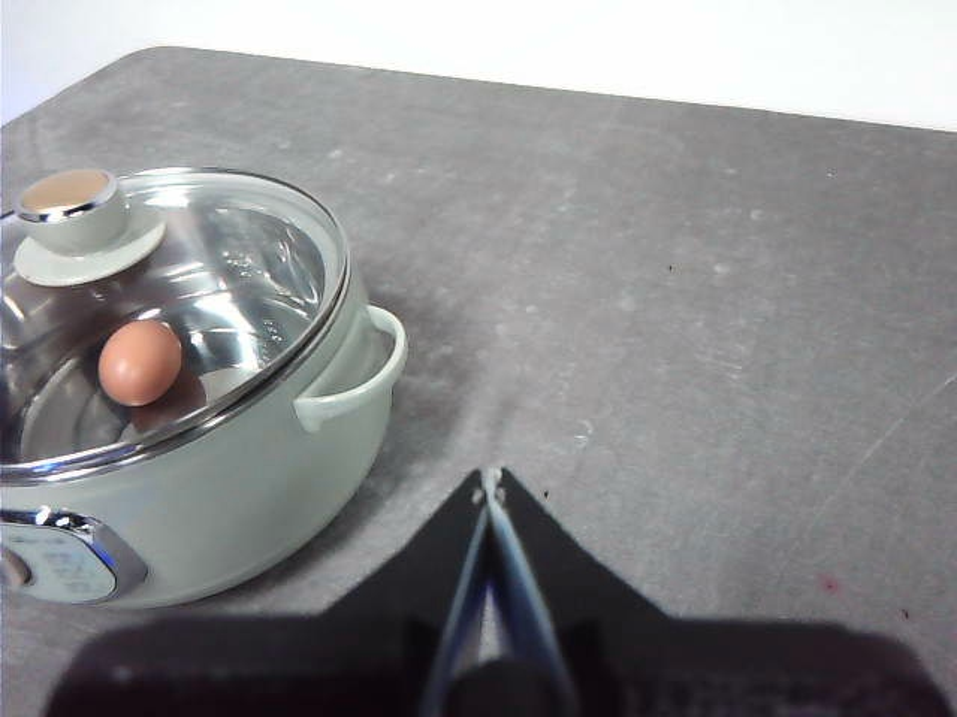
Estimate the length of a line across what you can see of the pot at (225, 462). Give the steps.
Real size ≈ 25.1 cm
Opposite edges: (204, 168), (204, 596)
Size in pixels = 596 − 168 = 428 px
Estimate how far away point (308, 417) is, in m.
0.316
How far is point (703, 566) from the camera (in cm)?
37.0
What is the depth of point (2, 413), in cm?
39.3
